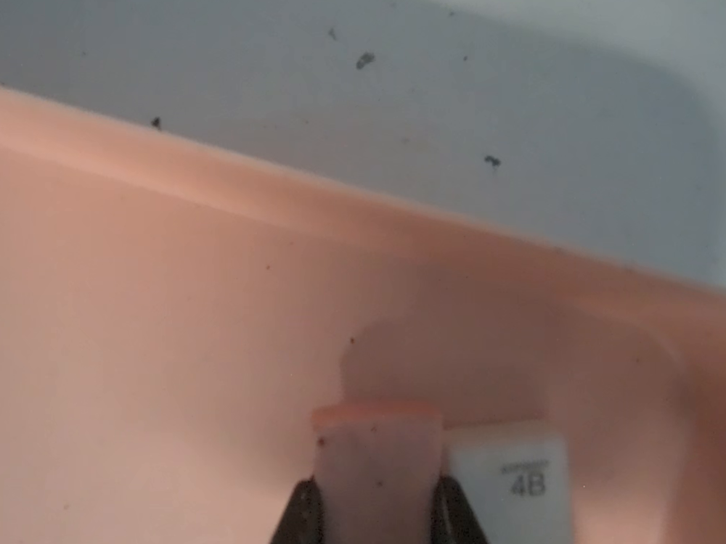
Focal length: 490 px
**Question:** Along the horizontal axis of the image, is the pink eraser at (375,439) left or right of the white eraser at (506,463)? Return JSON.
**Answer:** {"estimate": "left"}

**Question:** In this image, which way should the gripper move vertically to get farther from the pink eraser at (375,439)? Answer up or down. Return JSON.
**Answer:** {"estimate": "down"}

